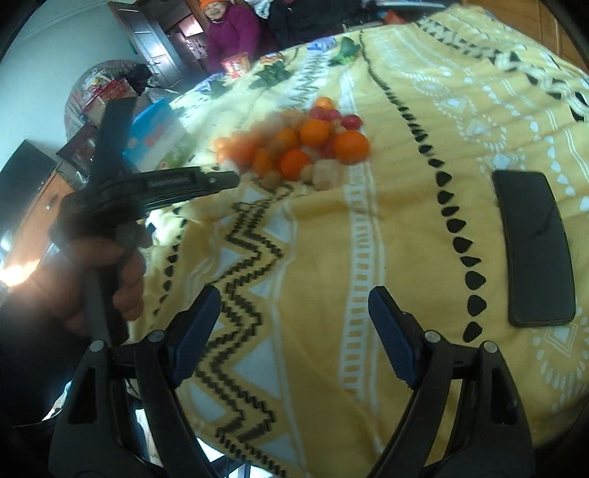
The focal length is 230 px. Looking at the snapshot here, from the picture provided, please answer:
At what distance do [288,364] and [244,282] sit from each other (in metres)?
0.09

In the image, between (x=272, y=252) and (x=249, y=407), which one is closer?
(x=249, y=407)

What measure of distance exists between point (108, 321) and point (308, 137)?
0.963 ft

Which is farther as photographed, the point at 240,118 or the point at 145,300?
the point at 240,118

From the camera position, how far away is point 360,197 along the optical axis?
196mm

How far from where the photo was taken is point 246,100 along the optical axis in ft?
1.77

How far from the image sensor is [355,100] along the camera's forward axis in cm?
35.4

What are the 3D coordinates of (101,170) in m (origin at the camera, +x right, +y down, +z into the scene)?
(-0.139, -0.047, 0.118)

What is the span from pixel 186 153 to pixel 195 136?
0.09 meters

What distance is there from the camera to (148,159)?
1.176 feet

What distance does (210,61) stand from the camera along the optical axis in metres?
1.31

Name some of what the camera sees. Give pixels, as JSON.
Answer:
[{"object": "black phone", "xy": [533, 250]}]

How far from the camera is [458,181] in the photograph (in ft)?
0.56

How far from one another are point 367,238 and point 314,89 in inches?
17.21

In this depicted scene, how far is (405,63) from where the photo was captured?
416 millimetres

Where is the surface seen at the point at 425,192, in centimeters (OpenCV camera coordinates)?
(12.6, -4.0, 18.3)

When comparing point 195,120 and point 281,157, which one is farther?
point 195,120

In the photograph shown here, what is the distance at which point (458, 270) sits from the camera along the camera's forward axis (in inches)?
5.30
